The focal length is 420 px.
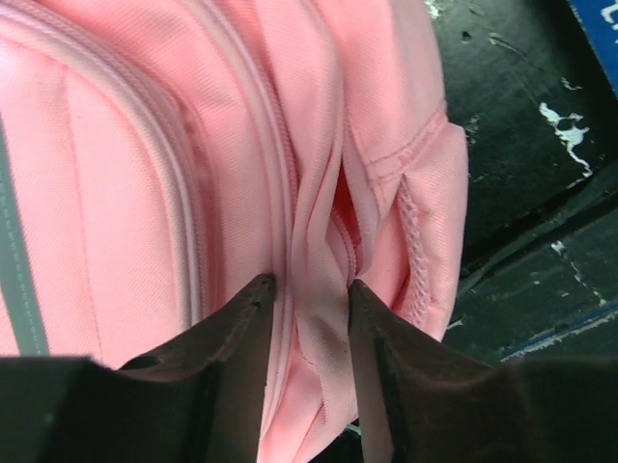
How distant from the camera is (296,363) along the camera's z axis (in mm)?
155

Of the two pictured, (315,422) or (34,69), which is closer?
(34,69)

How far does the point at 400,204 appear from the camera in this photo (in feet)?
0.452

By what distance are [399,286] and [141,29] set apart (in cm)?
12.3

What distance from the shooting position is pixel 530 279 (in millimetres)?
229

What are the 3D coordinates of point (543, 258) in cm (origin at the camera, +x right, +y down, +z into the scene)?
(12.6, 1.5, 22.0)

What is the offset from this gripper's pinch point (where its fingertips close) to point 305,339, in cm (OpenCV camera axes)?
(-0.1, 1.9, 0.0)

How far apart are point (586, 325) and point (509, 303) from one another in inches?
1.98

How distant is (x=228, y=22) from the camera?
0.125m

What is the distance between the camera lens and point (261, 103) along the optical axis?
0.127 metres

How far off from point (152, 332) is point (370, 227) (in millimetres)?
87

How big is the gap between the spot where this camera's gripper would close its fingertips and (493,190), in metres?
0.106

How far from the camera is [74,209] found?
0.148m

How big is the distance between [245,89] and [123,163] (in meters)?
0.047

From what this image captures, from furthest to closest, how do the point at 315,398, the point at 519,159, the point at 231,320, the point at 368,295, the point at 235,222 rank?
the point at 519,159 → the point at 315,398 → the point at 235,222 → the point at 368,295 → the point at 231,320

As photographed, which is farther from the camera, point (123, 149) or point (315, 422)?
point (315, 422)

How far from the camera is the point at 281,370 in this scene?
0.505 feet

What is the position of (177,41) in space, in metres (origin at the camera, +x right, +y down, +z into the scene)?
(-0.040, -0.058, 0.128)

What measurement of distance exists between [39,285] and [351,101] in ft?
0.442

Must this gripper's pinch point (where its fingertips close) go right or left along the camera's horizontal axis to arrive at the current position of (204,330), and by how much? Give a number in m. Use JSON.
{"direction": "left", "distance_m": 0.023}

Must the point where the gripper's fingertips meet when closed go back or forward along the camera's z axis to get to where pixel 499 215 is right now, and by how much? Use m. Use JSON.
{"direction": "forward", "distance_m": 0.054}

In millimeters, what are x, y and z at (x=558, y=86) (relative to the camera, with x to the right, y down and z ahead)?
(99, -58, 164)

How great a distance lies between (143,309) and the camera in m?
0.151

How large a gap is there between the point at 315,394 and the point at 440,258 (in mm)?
71

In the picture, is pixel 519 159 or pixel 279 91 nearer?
pixel 279 91

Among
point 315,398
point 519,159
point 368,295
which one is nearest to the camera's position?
point 368,295

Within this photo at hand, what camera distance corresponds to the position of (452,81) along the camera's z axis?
166 millimetres
